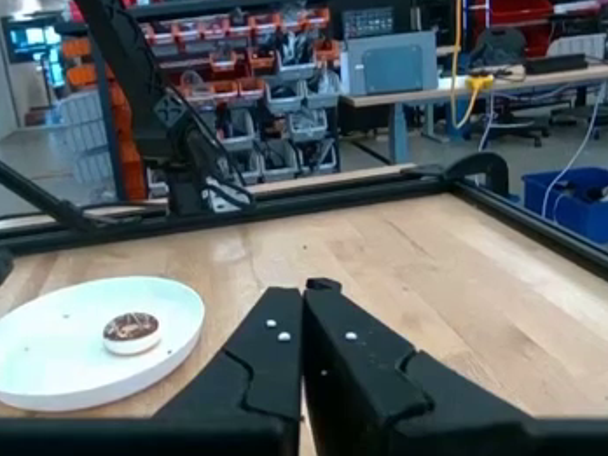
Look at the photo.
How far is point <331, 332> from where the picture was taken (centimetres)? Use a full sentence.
Measured from the camera, point <331, 332> is 8.4 cm away.
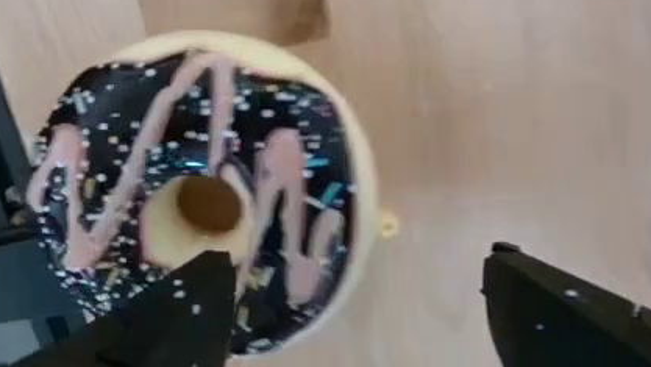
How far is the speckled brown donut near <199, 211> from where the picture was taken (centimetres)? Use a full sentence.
Measured from the camera, the speckled brown donut near <199, 211> is 12.5 cm away.
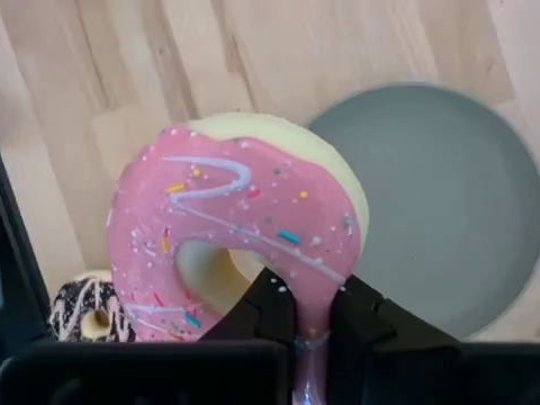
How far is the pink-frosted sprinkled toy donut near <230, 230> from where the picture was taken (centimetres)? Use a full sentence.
Measured from the camera, the pink-frosted sprinkled toy donut near <230, 230> is 8.6 cm away.
